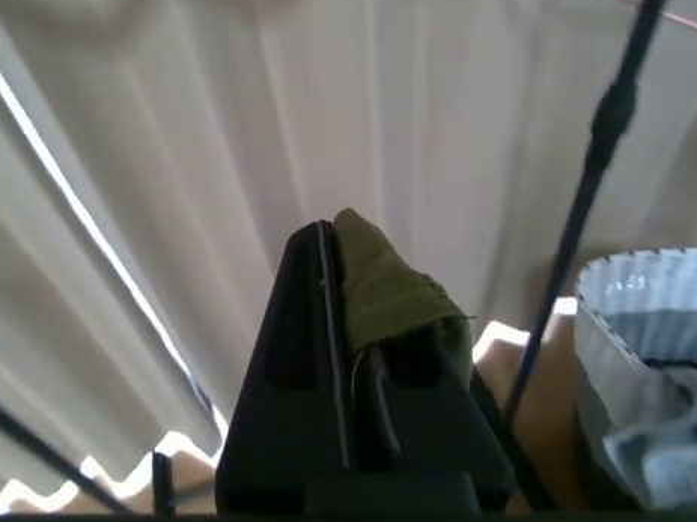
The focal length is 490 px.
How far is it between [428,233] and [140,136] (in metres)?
0.538

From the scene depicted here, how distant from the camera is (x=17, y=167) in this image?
49.9cm

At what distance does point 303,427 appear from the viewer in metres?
0.078

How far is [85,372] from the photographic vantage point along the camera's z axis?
2.799ft

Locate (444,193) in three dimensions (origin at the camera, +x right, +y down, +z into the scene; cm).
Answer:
(16.0, -11.7, 86.6)

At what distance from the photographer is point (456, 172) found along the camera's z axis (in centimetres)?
83.1

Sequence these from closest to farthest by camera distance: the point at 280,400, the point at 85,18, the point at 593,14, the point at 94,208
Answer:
the point at 280,400
the point at 85,18
the point at 94,208
the point at 593,14

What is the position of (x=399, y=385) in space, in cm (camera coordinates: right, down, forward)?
(0.9, 2.2, 8.9)

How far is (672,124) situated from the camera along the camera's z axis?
895 millimetres

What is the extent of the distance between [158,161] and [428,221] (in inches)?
19.08

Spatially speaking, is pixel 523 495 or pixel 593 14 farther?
pixel 523 495

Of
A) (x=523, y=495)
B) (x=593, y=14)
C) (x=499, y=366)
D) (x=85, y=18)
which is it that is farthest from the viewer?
(x=499, y=366)

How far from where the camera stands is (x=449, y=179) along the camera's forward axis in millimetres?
843

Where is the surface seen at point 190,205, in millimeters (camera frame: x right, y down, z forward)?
(-229, -81, 696)

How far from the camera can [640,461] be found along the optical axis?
2.163ft

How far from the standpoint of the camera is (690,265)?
33.28 inches

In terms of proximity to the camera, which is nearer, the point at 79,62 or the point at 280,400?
the point at 280,400

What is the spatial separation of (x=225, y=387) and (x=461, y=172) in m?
0.606

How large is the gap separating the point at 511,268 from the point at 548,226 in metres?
0.129

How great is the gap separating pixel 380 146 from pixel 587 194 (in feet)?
0.830

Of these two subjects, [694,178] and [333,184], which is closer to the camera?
[333,184]

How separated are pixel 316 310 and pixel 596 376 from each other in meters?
0.848

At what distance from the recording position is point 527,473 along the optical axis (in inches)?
41.09
